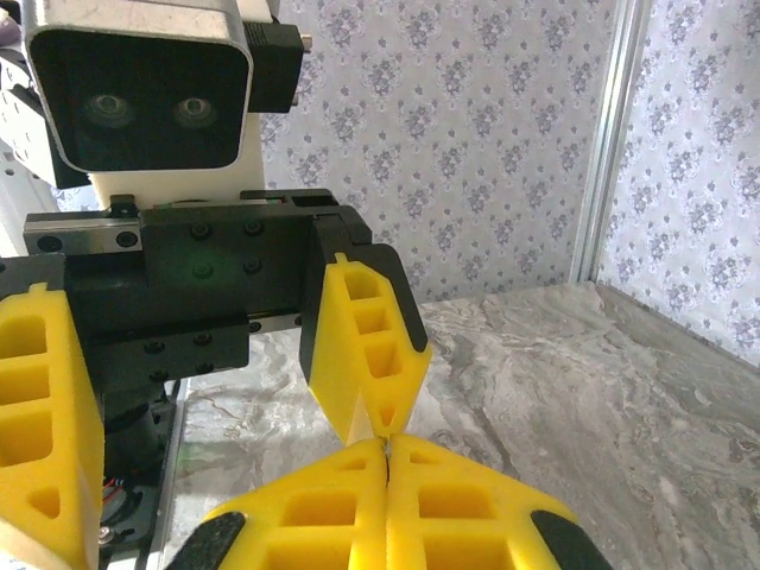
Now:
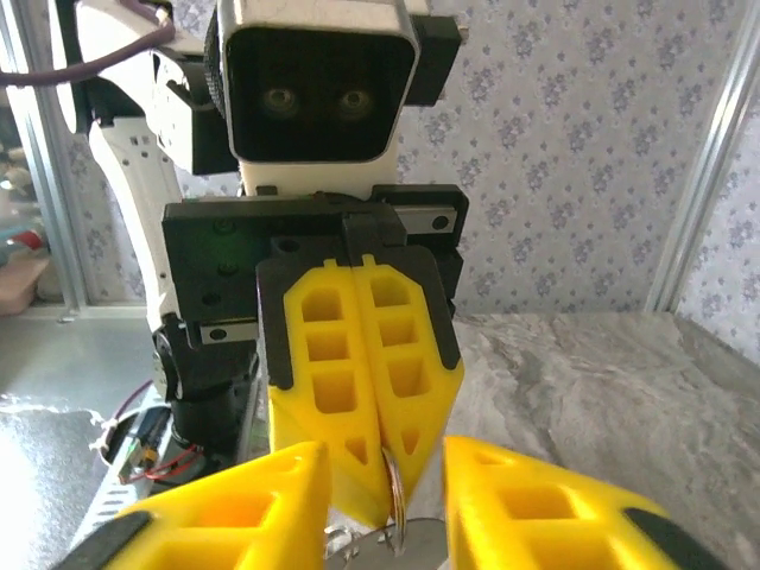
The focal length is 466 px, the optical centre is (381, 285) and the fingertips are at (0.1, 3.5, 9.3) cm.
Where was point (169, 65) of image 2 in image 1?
[11, 69]
